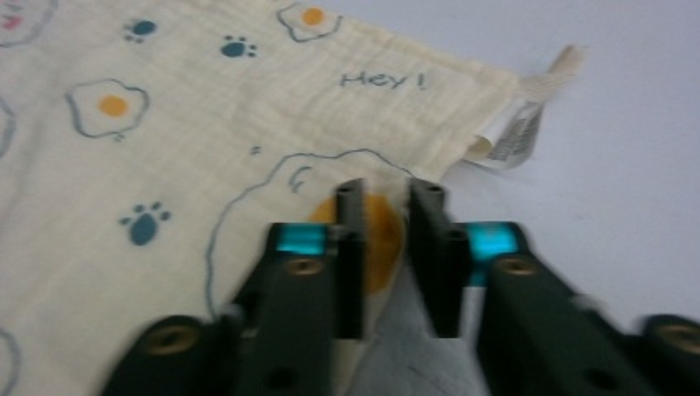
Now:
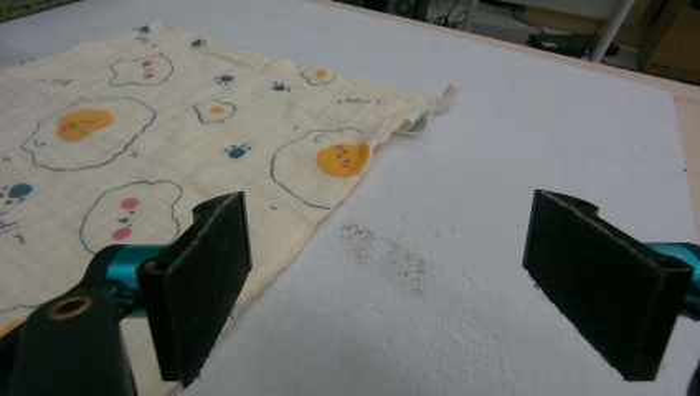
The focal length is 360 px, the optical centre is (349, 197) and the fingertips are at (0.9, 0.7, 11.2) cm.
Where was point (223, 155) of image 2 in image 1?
[119, 238]
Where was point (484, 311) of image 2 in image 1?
out of view
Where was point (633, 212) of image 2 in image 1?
out of view
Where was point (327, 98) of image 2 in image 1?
[322, 72]
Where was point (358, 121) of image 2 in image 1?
[379, 134]
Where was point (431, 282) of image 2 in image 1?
out of view
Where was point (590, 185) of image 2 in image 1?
out of view
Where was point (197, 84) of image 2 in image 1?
[90, 42]
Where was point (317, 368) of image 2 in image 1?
out of view
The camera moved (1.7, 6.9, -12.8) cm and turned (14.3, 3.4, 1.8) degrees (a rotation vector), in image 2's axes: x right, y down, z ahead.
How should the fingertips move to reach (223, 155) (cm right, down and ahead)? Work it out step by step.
In image 1: (119, 238)
Lens distortion: small
Corrected for the turn = (119, 238) rotated by (-14.3, -3.4, -1.8) degrees = (74, 346)
Disparity in y = 346 - 155 = 191 px
Pixels from centre = 346 - 197 = 149 px
Depth = (focal length * move down - pixels from centre * move ahead) / disparity = (360 * 6.9 - 149 * (-12.8)) / 191 = (2484 - (-1907.2)) / 191 = 4391.2 / 191 = 23.0 cm
Right of the camera = (x - centre x) * depth / focal length = (223 - 349) * 23.0 / 360 = -8.1 cm
Down from the camera = (y - centre y) * depth / focal length = (155 - 197) * 23.0 / 360 = -2.7 cm
Offset = (right, down, depth) - fingertips = (-8.1, -2.7, 23.0) - (0.9, 0.7, 11.2) = (-9.0, -3.4, 11.8) cm
Between the fingers? no
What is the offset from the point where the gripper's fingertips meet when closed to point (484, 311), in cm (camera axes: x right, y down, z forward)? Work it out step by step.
In image 1: out of view, so can't triangulate
Depth: about 15.9 cm
Right of the camera = (x - centre x) * depth / focal length = (484 - 349) * 15.9 / 360 = 6.0 cm
Down from the camera = (y - centre y) * depth / focal length = (311 - 197) * 15.9 / 360 = 5.0 cm
Offset = (right, down, depth) - fingertips = (6.0, 5.0, 15.9) - (0.9, 0.7, 11.2) = (5.1, 4.3, 4.7) cm
Between the fingers? no
